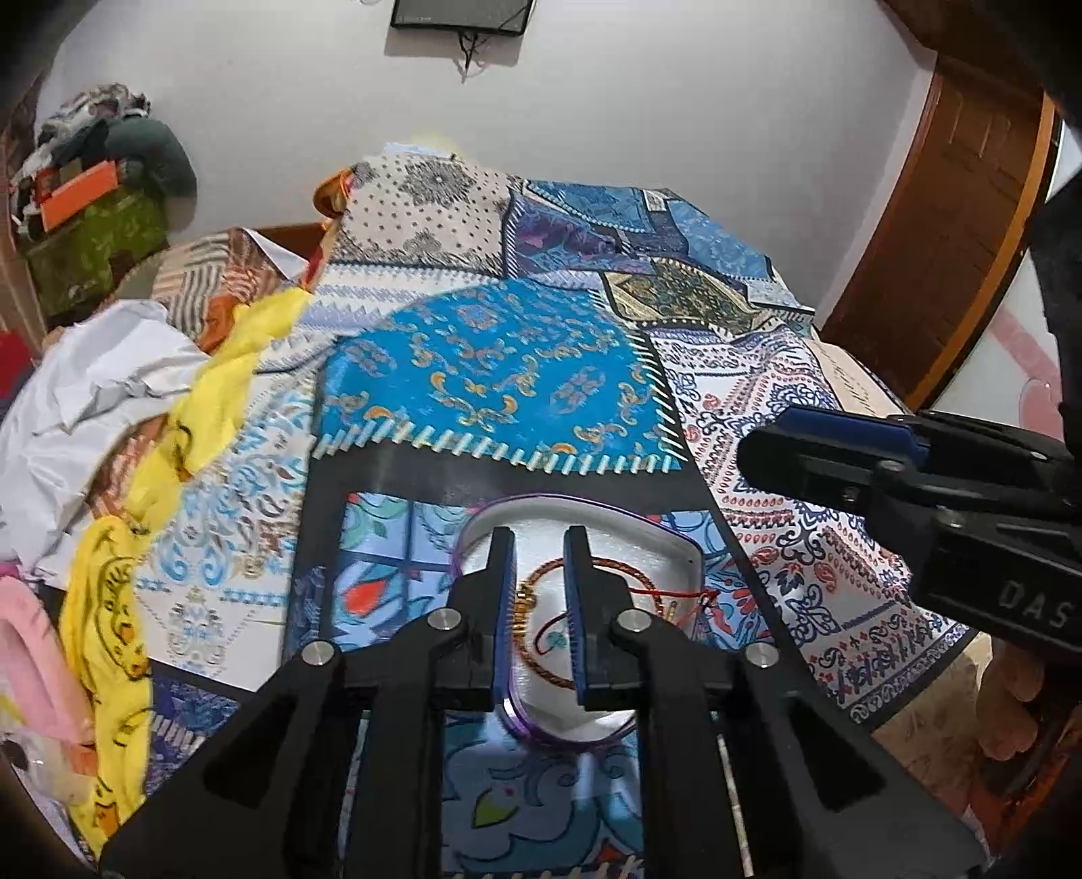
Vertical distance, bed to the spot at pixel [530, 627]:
2 centimeters.
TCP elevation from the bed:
5 centimeters.
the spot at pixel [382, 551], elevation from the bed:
0 centimeters.
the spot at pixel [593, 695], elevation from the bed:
9 centimeters.
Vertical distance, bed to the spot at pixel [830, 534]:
5 centimeters.
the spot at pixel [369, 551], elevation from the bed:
0 centimeters.
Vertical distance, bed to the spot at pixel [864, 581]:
5 centimeters.
